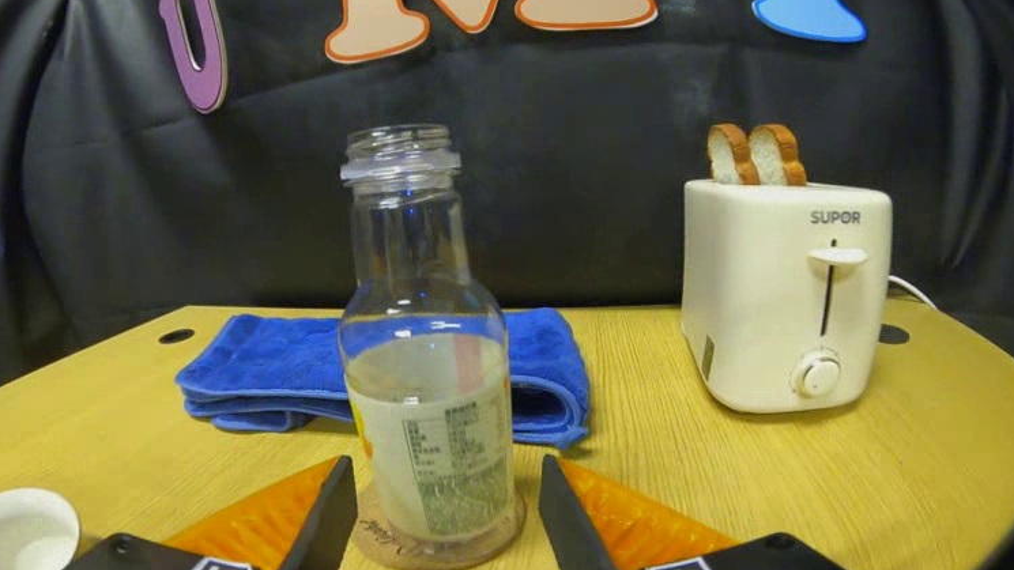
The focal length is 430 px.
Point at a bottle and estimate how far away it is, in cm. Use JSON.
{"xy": [422, 338], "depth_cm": 13.0}
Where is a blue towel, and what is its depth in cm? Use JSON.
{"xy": [259, 385], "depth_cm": 27.6}
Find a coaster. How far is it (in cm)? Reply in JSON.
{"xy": [417, 555], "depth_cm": 15.5}
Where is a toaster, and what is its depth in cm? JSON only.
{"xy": [786, 270], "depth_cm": 19.4}
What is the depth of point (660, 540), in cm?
8.2
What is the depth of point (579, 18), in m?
0.363
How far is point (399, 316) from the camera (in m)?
0.132
